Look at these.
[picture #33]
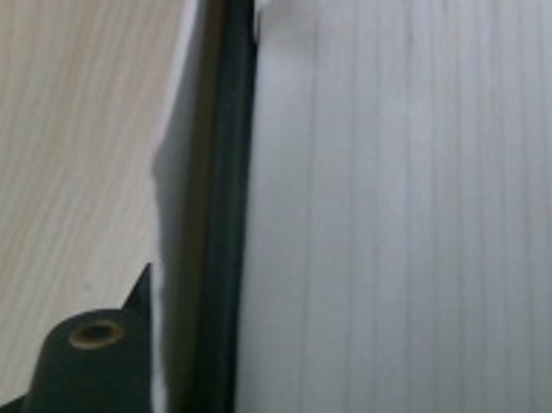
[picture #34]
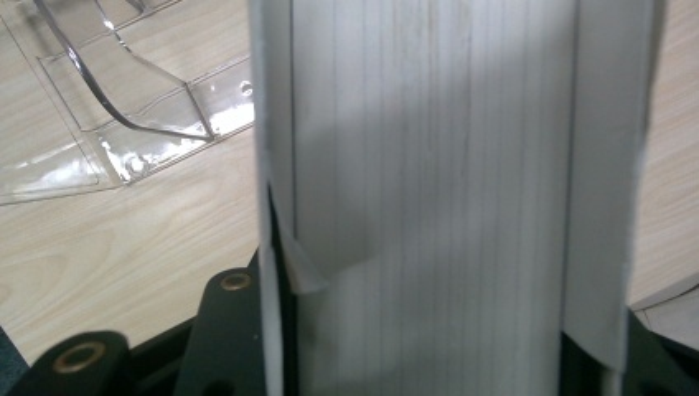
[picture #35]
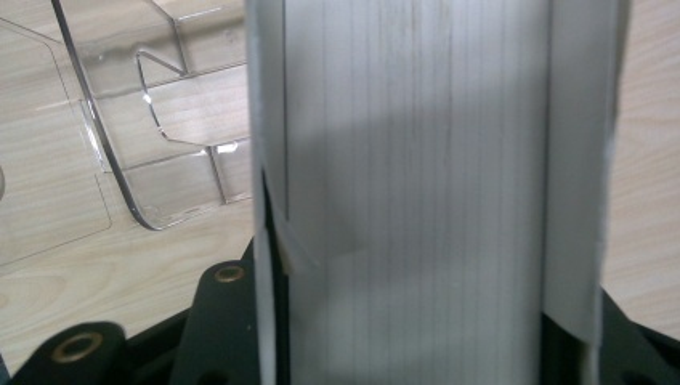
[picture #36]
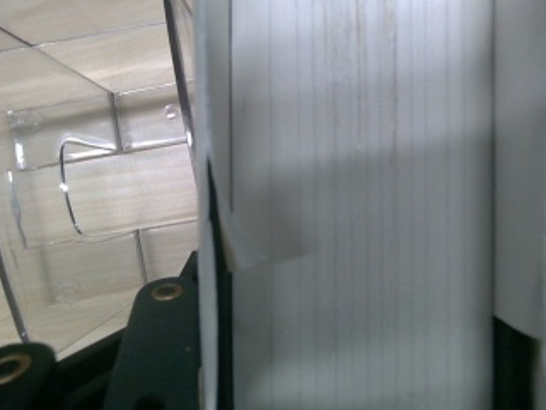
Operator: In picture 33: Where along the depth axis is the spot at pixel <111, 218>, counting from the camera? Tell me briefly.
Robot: It's 0.273 metres away.
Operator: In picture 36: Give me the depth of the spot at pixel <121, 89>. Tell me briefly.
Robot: Its depth is about 0.264 metres.
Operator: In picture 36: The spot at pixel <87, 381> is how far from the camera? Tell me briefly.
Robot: 0.064 metres or so.
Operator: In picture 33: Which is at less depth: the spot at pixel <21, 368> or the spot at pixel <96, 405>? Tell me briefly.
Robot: Should be the spot at pixel <96, 405>.
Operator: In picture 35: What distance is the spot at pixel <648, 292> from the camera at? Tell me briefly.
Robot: It's 0.302 metres away.
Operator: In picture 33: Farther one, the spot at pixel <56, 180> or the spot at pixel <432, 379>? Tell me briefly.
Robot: That would be the spot at pixel <56, 180>.
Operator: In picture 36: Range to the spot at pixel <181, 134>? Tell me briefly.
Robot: Close to 0.264 metres.
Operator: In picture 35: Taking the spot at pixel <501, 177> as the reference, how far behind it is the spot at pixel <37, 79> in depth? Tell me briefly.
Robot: 0.198 metres behind.
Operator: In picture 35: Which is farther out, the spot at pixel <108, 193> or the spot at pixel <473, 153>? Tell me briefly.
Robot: I'd go with the spot at pixel <108, 193>.
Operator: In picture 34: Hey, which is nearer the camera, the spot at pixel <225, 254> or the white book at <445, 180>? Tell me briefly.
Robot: That's the white book at <445, 180>.
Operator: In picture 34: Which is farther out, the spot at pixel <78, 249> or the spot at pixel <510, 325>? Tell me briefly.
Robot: I think the spot at pixel <78, 249>.
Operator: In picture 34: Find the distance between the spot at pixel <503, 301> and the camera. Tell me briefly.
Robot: Roughly 0.064 metres.
